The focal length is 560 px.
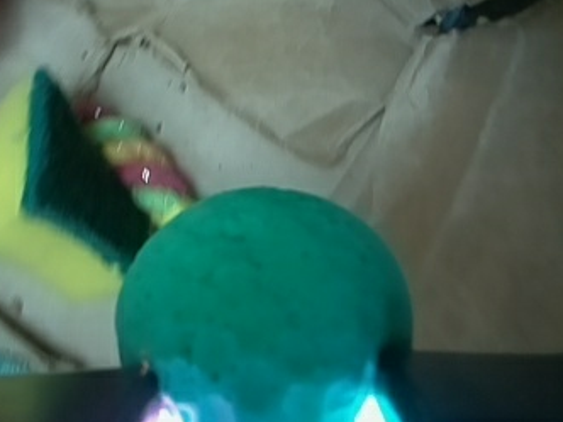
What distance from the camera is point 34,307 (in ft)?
0.606

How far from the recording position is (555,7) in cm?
11.8

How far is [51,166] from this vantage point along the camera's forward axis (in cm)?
13.4

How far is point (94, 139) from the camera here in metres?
0.162

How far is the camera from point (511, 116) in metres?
0.124

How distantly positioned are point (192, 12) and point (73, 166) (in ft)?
0.222

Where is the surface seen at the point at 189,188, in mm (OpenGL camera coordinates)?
(-31, 7, -187)

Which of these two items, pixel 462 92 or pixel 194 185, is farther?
pixel 194 185

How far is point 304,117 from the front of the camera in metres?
0.177

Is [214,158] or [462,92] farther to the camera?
[214,158]

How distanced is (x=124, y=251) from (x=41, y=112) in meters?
0.045

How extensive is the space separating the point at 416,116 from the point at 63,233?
0.109m

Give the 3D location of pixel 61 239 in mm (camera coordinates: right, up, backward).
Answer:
(-57, -8, -142)

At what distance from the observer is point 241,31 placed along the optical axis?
17.8cm

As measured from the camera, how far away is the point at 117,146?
16.9cm

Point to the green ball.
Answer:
[263, 305]

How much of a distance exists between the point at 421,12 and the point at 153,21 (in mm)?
83
